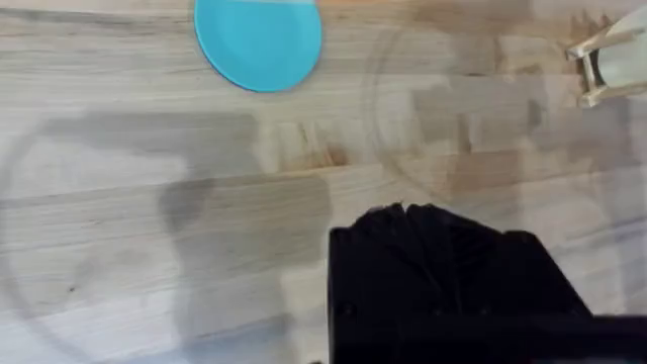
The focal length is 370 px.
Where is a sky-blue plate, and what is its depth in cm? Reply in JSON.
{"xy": [259, 34], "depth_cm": 33.3}
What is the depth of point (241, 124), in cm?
33.4
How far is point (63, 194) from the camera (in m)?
0.28
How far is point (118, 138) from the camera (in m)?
0.30
